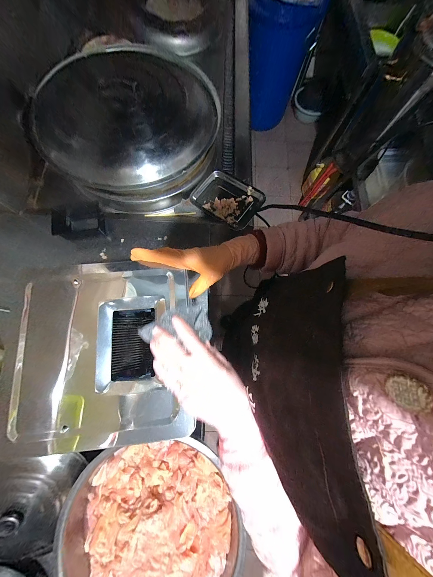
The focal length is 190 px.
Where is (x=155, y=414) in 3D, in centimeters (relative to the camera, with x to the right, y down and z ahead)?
(-9.0, 18.5, 28.4)

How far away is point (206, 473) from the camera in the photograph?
444 millimetres

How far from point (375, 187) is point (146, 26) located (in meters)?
1.47

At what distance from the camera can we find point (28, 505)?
440mm

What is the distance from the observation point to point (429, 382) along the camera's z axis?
4.27 inches

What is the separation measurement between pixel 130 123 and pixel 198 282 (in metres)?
0.62

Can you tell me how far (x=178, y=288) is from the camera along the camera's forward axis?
33.1 cm

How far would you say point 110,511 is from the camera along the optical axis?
0.41m

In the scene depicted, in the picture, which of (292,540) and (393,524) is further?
(292,540)

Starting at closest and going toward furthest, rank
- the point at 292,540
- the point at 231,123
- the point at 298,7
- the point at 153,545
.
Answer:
the point at 292,540
the point at 153,545
the point at 231,123
the point at 298,7

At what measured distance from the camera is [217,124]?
0.74 metres

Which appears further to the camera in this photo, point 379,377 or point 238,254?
point 238,254

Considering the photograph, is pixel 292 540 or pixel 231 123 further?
pixel 231 123

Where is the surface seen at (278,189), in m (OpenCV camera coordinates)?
(0.668, -1.063, 2.063)

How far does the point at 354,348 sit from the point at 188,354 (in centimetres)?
19.5

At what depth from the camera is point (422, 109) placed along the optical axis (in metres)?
0.86

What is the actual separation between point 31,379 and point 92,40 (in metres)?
1.64

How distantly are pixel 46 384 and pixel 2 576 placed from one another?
389mm

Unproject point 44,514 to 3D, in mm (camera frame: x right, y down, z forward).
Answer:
(-411, 539, 460)

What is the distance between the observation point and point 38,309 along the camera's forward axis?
66.7cm

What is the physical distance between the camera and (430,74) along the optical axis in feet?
2.70

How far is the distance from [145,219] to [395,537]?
82.4 cm

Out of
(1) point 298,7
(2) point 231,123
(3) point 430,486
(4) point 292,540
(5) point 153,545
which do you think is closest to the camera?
(3) point 430,486
